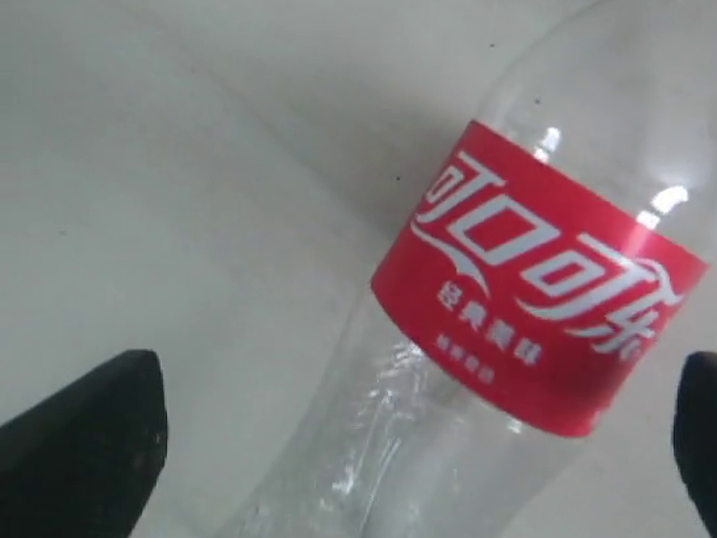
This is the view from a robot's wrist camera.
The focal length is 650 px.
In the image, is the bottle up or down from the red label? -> Up
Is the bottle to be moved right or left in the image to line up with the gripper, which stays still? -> Left
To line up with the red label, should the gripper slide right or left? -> Right
